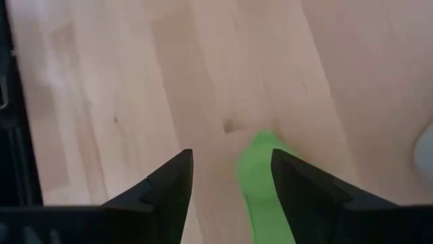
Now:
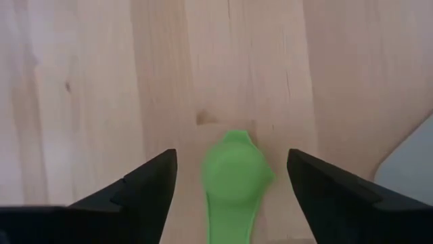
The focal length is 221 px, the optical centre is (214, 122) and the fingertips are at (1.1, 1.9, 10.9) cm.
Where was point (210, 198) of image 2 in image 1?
[248, 199]
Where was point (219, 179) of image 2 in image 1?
[252, 178]
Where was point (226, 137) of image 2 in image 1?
[254, 139]
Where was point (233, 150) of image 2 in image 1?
[260, 149]
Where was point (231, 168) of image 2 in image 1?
[261, 166]
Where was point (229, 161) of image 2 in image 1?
[258, 160]
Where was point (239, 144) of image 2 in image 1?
[267, 144]
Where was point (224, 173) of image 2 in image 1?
[256, 172]
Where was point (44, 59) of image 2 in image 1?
[96, 101]
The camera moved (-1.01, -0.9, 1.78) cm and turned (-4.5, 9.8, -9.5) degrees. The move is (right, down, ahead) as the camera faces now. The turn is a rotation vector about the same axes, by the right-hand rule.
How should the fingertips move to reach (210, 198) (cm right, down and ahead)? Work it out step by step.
Same point in image 1: (248, 199)
Lens distortion: small
Corrected for the turn = (248, 199) rotated by (4.5, -9.8, 9.5) degrees = (198, 181)
Shift in y = 181 − 198 = -17 px
Pixels from centre = 181 − 122 = 59 px
Depth = (focal length × move down − pixels from centre × move ahead) ÷ shift = (221 × (-0.9) − 59 × 1.78) ÷ (-17) = (-198.9 − 105.02) ÷ (-17) = -303.92 ÷ (-17) = 17.9 cm
Right of the camera = (x − centre x) × depth ÷ focal length = (210 − 214) × 17.9 ÷ 221 = -0.3 cm
Down from the camera = (y − centre y) × depth ÷ focal length = (198 − 122) × 17.9 ÷ 221 = 6.2 cm
From the fingertips = (right, down, depth) − fingertips = (-0.3, 6.2, 17.9) − (1.1, 1.9, 10.9) = (-1.4, 4.3, 7.0) cm
Between the fingers? no
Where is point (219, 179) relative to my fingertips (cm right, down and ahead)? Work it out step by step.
Same point in image 1: (252, 178)
Lens distortion: small
Corrected for the turn = (252, 178) rotated by (4.5, -9.8, 9.5) degrees = (206, 162)
Shift in y = 162 − 179 = -17 px
Pixels from centre = 162 − 122 = 40 px
Depth = (focal length × move down − pixels from centre × move ahead) ÷ shift = (221 × (-0.9) − 40 × 1.78) ÷ (-17) = (-198.9 − 71.2) ÷ (-17) = -270.1 ÷ (-17) = 15.9 cm
Right of the camera = (x − centre x) × depth ÷ focal length = (219 − 214) × 15.9 ÷ 221 = 0.4 cm
Down from the camera = (y − centre y) × depth ÷ focal length = (179 − 122) × 15.9 ÷ 221 = 4.1 cm
From the fingertips = (right, down, depth) − fingertips = (0.4, 4.1, 15.9) − (1.1, 1.9, 10.9) = (-0.7, 2.2, 5.0) cm
Between the fingers? no
